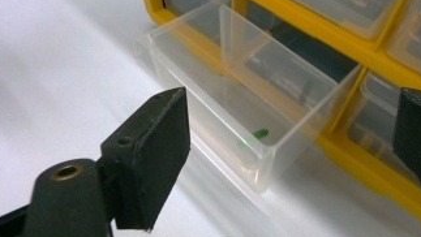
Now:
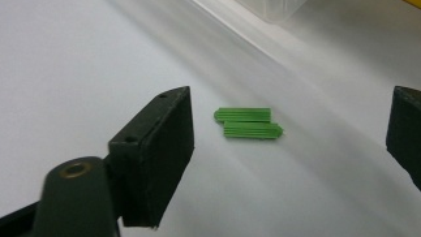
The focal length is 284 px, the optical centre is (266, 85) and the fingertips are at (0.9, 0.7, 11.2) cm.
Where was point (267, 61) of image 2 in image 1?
[252, 207]
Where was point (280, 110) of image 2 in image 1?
out of view
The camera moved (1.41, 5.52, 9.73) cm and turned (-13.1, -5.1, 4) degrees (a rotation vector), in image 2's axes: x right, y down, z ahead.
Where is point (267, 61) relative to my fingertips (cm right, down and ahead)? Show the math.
Same point in image 1: (252, 207)
Lens distortion: small
With the camera's turn undone = (252, 207) rotated by (13.1, 5.1, -4) degrees = (283, 136)
Disparity in y = 136 - 61 = 75 px
Pixels from centre = 136 - 85 = 51 px
Depth = (focal length · move down - pixels from centre · move ahead) / disparity = (284 · 5.52 - 51 · 9.73) / 75 = (1567.68 - 496.23) / 75 = 1071.45 / 75 = 14.3 cm
Right of the camera = (x - centre x) · depth / focal length = (267 - 266) · 14.3 / 284 = 0.1 cm
Down from the camera = (y - centre y) · depth / focal length = (61 - 85) · 14.3 / 284 = -1.2 cm
From the fingertips = (right, down, depth) - fingertips = (0.1, -1.2, 14.3) - (0.9, 0.7, 11.2) = (-0.8, -1.9, 3.1) cm
Would the fingertips close on that exact spot? no
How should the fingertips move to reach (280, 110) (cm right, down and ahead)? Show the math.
Same point in image 1: out of view, so can't triangulate
Depth by eye ≈ 13.0 cm
Right of the camera = (x - centre x) · depth / focal length = (280 - 266) · 13.0 / 284 = 0.6 cm
Down from the camera = (y - centre y) · depth / focal length = (110 - 85) · 13.0 / 284 = 1.1 cm
From the fingertips = (right, down, depth) - fingertips = (0.6, 1.1, 13.0) - (0.9, 0.7, 11.2) = (-0.3, 0.4, 1.8) cm
Would the fingertips close on that exact spot? no
